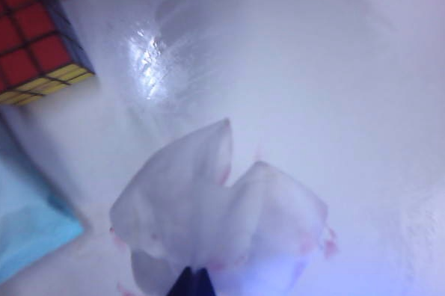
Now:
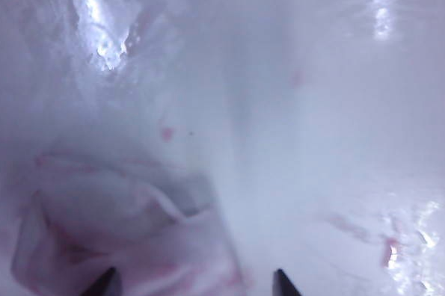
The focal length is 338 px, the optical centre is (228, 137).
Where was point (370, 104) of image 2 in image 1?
[302, 163]
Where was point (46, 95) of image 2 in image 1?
[127, 182]
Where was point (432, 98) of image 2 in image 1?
[343, 153]
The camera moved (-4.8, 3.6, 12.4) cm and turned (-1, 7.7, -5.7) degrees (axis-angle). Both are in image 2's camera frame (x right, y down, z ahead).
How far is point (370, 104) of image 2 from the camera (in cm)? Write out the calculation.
Match in image 1: (302, 163)
Lens distortion: small
Corrected for the turn = (302, 163) rotated by (1, -7.7, 5.7) degrees = (253, 161)
Shift in x = 253 - 370 = -117 px
Pixels from centre = 253 - 228 = 25 px
Depth = (focal length · move right - pixels from centre · move ahead) / shift = (338 · (-4.8) - 25 · 12.4) / (-117) = (-1622.4 - 310) / (-117) = -1932.4 / (-117) = 16.5 cm
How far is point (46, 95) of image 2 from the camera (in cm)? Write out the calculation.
Match in image 1: (127, 182)
Lens distortion: small
Corrected for the turn = (127, 182) rotated by (1, -7.7, 5.7) degrees = (71, 165)
Shift in y = 165 - 95 = 70 px
Pixels from centre = 165 - 137 = 28 px
Depth = (focal length · move down - pixels from centre · move ahead) / shift = (338 · 3.6 - 28 · 12.4) / 70 = (1216.8 - 347.2) / 70 = 869.6 / 70 = 12.4 cm
